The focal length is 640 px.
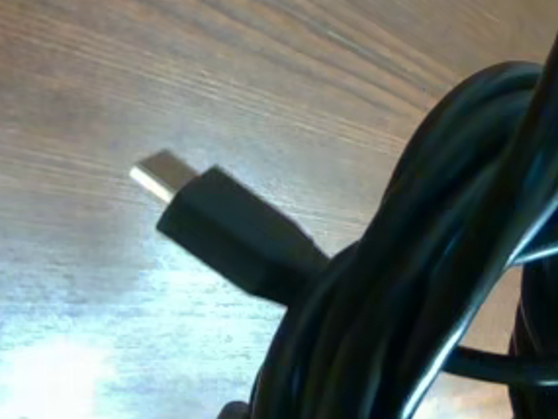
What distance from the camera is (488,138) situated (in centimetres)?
9.1

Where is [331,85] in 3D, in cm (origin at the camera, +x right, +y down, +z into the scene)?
(2.7, -6.2, 31.9)

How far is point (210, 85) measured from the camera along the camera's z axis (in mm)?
281

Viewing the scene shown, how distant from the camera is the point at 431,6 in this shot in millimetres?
334

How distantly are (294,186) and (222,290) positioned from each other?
0.219 ft

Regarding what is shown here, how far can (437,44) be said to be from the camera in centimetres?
35.0

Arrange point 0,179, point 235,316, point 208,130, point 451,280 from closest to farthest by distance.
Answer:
1. point 451,280
2. point 0,179
3. point 208,130
4. point 235,316

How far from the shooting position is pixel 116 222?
284 mm

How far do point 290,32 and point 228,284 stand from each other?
0.438 feet

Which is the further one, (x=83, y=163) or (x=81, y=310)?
(x=81, y=310)

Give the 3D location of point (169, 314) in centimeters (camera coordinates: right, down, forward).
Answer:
(-5.4, 5.3, 32.5)

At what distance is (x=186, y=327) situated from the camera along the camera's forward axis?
33.6 cm

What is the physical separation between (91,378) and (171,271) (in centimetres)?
6.5

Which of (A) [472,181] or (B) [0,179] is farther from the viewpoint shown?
(B) [0,179]

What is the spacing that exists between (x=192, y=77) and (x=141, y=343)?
0.447 ft

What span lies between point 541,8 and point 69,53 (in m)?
0.293

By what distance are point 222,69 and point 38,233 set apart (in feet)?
0.337

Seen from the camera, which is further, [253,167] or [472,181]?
[253,167]

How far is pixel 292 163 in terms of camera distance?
12.89 inches

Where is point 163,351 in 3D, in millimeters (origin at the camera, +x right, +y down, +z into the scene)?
(-59, 74, 334)

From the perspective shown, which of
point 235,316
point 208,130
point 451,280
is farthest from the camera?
point 235,316

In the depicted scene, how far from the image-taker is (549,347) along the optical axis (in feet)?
0.387

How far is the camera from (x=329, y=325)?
0.089m
